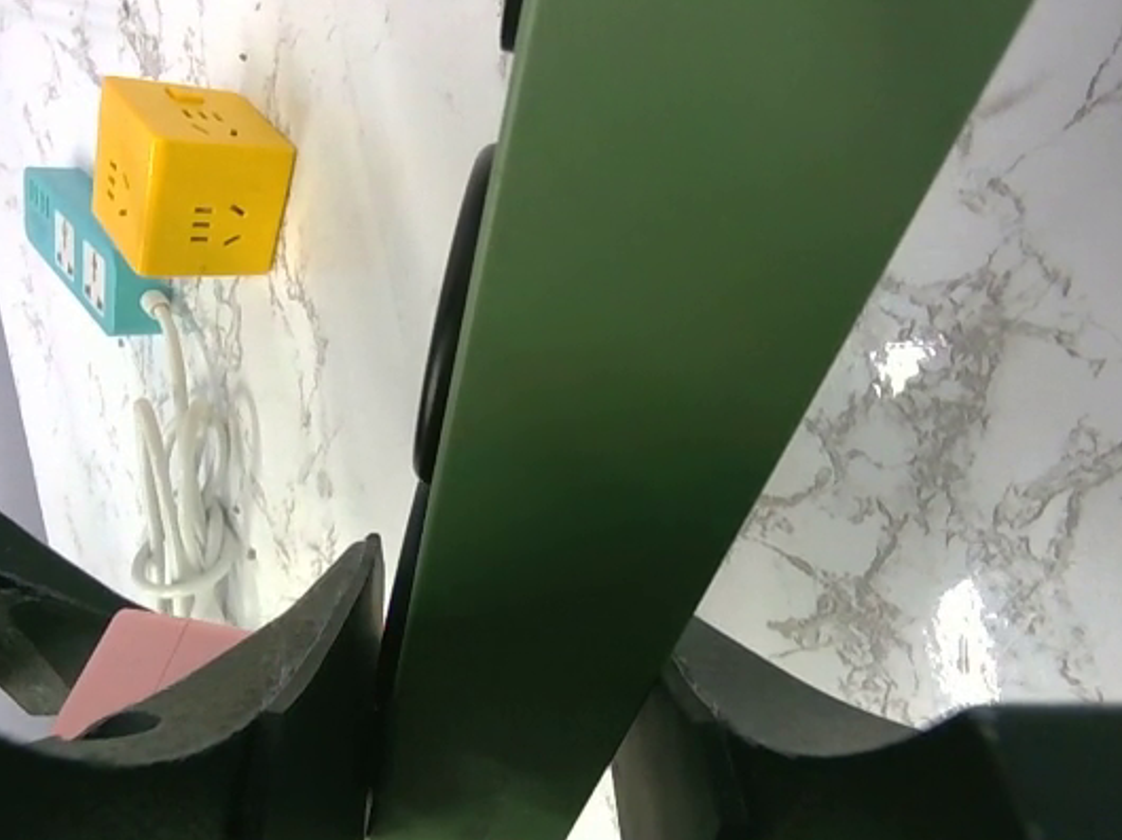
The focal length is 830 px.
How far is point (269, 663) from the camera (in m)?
0.093
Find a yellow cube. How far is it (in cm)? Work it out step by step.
Location: (195, 163)
Opposite edges: (96, 172), (285, 194)
Apparent size = √((285 − 96)² + (194 − 172)²) = 190 px
Real size ≈ 7.7 cm
Depth = focal length × real size / apparent size = 830 × 7.7 / 190 = 33.6 cm
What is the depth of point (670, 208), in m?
0.067
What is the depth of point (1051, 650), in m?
0.165
